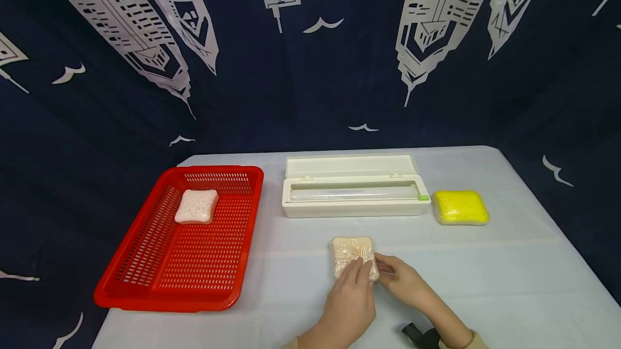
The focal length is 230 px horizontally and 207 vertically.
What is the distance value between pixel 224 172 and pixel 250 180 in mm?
78

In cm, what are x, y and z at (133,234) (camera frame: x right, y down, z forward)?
(-36.3, 14.0, 49.1)

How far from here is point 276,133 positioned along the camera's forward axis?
2.238 ft

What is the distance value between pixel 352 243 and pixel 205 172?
0.423 meters

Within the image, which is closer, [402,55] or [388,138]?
[402,55]

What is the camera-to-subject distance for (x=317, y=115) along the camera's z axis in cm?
62.8

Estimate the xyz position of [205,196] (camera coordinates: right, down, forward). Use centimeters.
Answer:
(-26.0, 6.3, 60.9)

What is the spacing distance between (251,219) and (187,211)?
0.202 meters

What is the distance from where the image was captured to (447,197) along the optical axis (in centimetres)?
55.2

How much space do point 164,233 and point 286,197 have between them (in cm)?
31.0

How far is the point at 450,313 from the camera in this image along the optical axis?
1.148ft

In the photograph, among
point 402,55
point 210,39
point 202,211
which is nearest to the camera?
point 210,39

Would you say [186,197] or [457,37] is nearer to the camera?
[457,37]

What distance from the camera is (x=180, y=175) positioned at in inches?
24.02

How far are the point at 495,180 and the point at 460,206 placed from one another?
0.192 metres

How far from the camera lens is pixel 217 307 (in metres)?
0.393

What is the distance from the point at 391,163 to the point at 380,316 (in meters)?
0.383

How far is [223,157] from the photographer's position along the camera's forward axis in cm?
82.2

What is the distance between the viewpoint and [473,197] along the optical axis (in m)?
0.539

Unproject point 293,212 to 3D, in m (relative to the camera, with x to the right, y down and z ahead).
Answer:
(-0.026, 0.104, 0.583)

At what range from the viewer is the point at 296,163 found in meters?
0.613

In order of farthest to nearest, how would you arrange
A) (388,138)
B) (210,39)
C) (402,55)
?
(388,138) > (402,55) > (210,39)
